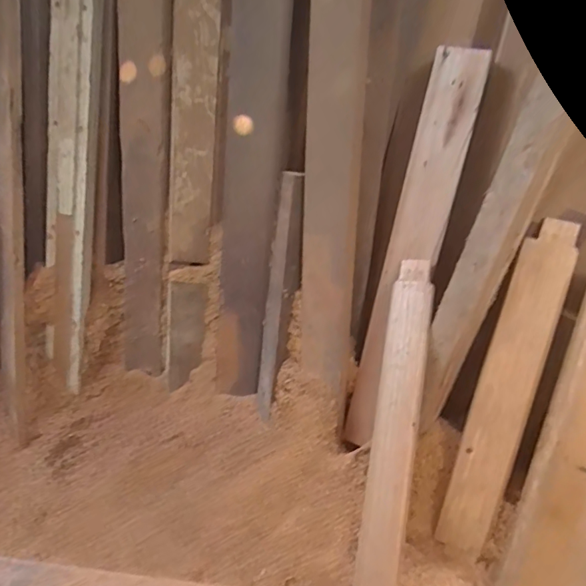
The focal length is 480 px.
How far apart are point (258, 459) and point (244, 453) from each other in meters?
0.04

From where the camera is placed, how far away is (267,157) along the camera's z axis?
1.16 meters

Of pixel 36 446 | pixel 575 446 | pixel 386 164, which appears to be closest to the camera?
pixel 575 446

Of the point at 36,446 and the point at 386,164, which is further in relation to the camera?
the point at 36,446

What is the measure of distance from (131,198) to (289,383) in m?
0.62

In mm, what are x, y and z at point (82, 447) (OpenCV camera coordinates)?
(-566, 414, 1298)

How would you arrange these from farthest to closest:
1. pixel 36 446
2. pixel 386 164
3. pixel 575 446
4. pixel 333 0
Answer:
pixel 36 446
pixel 386 164
pixel 333 0
pixel 575 446

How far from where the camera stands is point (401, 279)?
1.08 metres

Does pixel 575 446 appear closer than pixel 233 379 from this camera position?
Yes

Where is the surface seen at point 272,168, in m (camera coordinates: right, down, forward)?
(-0.050, -0.298, 1.158)

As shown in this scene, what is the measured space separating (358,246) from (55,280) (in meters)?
0.76

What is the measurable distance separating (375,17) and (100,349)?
1048mm

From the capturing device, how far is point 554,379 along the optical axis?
94.2 centimetres

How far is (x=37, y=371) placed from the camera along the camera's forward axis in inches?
50.49

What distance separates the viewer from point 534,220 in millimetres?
1003

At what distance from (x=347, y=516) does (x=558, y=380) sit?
0.51 meters

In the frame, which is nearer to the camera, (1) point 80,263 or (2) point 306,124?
(2) point 306,124

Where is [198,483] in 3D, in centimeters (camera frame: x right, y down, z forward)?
(-24.1, 48.4, 122.4)

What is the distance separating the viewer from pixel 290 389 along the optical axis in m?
1.22

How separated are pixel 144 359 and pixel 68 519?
1.388ft

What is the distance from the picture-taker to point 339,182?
1.07m

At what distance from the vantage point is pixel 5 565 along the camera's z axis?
2.216ft

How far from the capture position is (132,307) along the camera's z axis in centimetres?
127.7
